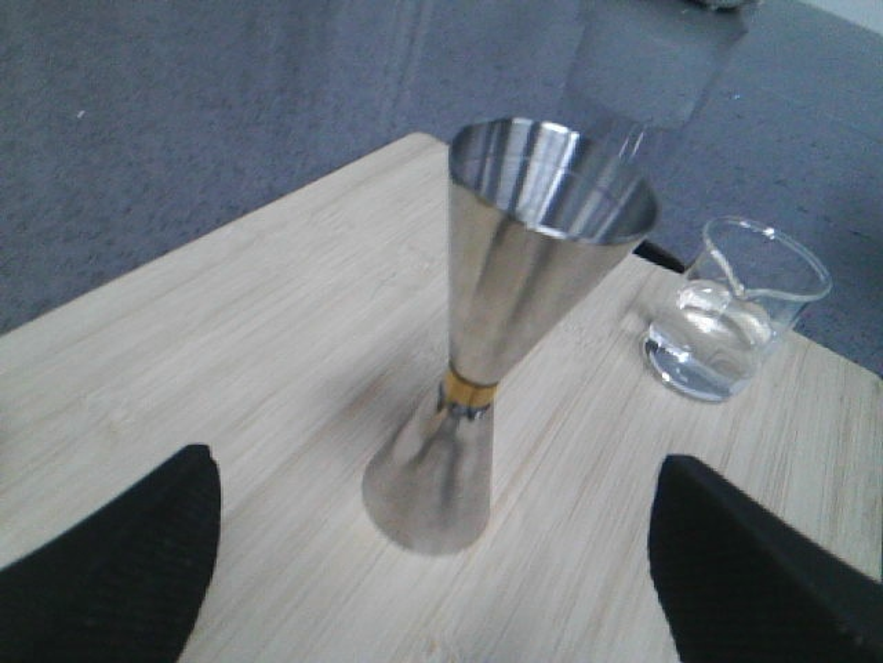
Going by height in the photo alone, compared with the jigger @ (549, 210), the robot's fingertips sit lower.
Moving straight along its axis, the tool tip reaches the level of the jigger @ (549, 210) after 0.066 meters.
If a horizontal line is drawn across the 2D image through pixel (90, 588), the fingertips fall above it.
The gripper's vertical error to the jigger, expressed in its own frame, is 0.035 meters up.
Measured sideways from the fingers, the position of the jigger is 0.028 meters to the right.
